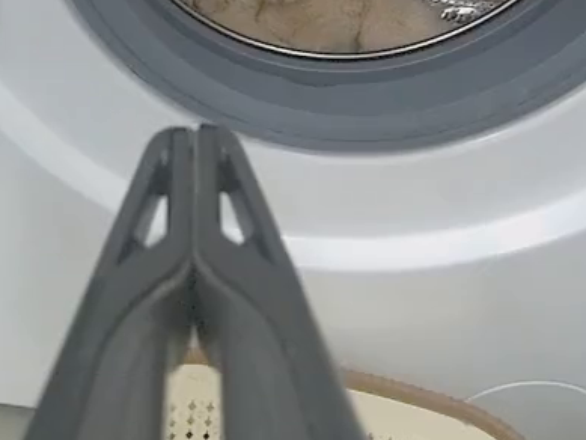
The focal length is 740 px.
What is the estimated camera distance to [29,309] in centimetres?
51.6

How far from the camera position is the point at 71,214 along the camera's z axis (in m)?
0.45

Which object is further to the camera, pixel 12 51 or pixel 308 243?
pixel 308 243

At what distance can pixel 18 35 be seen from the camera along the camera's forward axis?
38.5 centimetres

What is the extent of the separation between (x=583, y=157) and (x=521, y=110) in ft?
0.17

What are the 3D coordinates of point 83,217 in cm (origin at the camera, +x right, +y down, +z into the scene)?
(-13.2, -0.1, 45.3)

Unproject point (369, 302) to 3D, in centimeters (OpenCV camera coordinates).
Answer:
(4.6, 5.2, 50.3)

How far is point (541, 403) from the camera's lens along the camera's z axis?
1.900 feet

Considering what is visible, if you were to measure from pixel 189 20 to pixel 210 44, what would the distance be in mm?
21

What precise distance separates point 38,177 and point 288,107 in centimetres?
15.5

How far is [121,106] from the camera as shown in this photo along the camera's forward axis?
0.42 m

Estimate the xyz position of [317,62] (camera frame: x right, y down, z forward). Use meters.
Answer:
(0.014, -0.104, 0.486)

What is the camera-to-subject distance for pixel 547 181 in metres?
0.46

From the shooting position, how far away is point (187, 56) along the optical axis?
0.41m

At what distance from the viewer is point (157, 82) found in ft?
1.34

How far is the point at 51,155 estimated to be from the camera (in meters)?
0.43

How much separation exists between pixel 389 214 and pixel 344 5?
0.642 ft

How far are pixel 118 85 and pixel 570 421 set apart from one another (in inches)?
16.38

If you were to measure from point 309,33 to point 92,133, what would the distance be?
0.710ft
